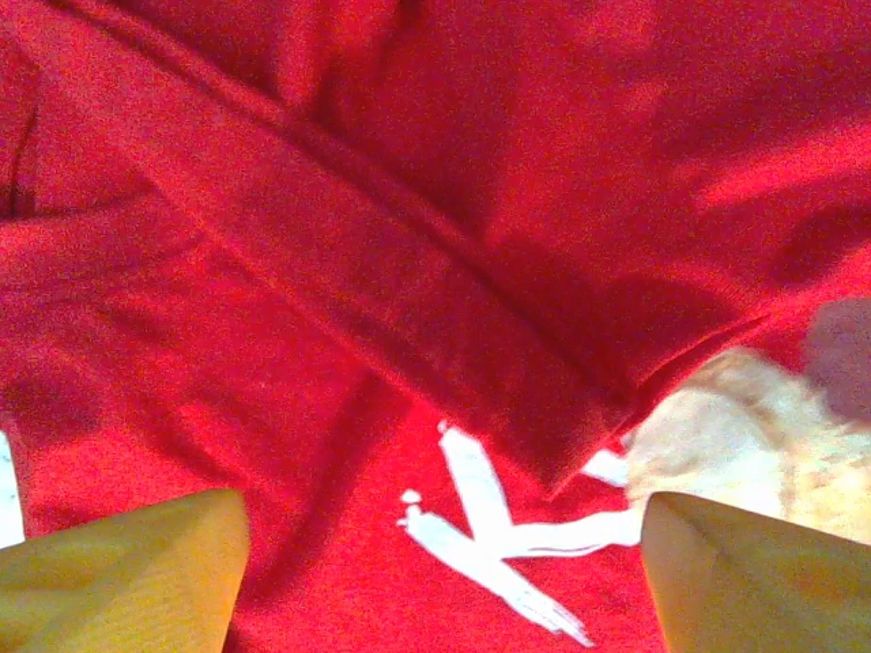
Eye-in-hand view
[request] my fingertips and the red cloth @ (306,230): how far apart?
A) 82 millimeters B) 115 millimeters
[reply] A)
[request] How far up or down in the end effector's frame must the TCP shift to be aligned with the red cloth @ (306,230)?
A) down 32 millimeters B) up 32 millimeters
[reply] B)
